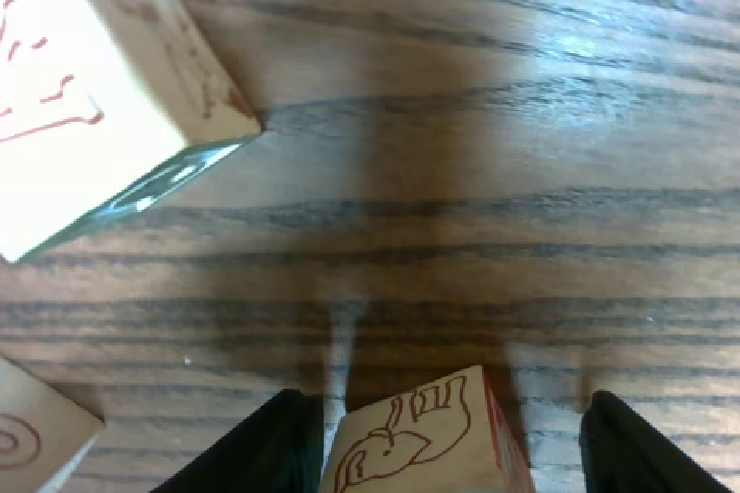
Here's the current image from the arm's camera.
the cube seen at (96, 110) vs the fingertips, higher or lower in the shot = higher
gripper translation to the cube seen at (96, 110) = left: 1.5 in, up: 2.4 in, back: 0.5 in
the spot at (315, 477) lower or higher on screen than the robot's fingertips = lower
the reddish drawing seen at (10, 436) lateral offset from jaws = left: 3.0 in
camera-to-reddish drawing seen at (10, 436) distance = 3.5 in
